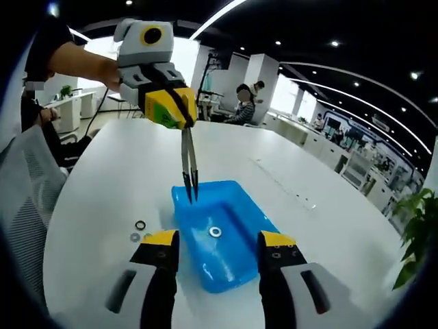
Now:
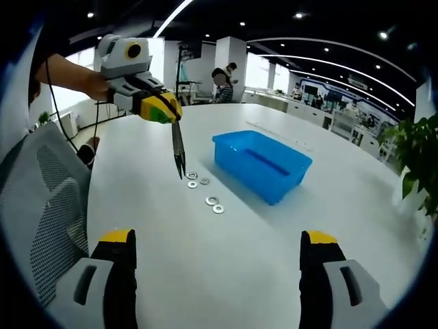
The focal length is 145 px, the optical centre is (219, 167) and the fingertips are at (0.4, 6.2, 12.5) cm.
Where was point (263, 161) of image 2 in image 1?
[236, 224]
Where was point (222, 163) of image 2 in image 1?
[179, 221]
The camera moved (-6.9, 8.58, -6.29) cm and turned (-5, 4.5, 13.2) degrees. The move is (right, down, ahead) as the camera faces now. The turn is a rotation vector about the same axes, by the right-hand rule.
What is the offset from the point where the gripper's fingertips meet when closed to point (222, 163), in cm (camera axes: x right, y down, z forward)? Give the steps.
In image 1: (179, 221)
Lens distortion: too large to triangulate
Depth: about 27.9 cm
Right of the camera: about 0.4 cm
Down from the camera: about -0.7 cm
Offset = (right, down, depth) - fingertips = (0.4, -0.7, 27.9) - (0.4, 6.2, 12.5) = (0.0, -6.9, 15.4) cm
Between the fingers? no
